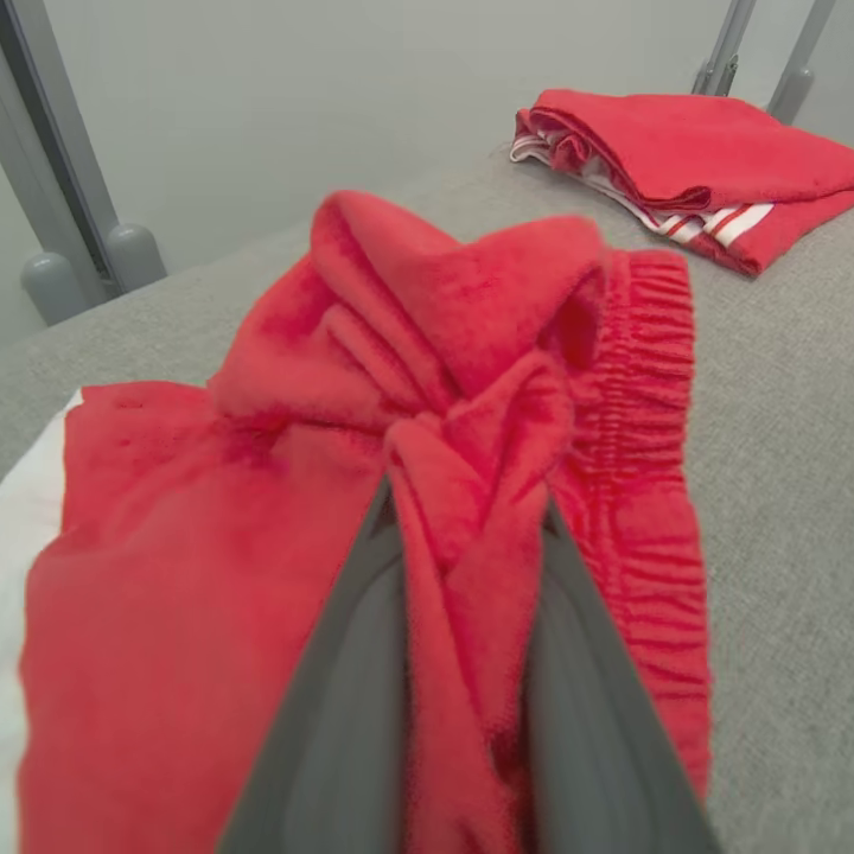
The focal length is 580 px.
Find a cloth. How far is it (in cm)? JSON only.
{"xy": [730, 182], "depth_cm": 30.4}
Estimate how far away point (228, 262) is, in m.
0.272
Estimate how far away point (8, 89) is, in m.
0.383
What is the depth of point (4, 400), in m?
0.201
